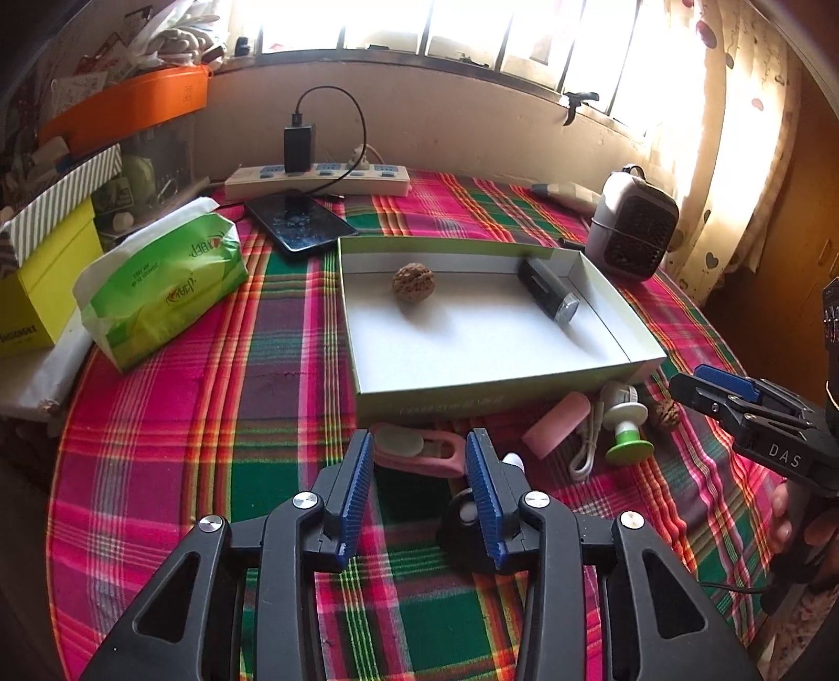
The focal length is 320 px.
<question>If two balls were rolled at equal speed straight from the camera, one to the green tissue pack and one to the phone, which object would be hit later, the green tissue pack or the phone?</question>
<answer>the phone</answer>
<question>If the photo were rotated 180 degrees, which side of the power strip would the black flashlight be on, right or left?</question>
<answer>left</answer>
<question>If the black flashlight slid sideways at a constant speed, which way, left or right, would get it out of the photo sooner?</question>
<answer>right</answer>
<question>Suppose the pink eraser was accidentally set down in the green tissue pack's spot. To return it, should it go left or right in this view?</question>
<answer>right</answer>
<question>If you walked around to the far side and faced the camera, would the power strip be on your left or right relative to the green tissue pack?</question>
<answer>left</answer>
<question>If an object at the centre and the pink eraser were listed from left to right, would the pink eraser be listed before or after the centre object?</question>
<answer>after</answer>
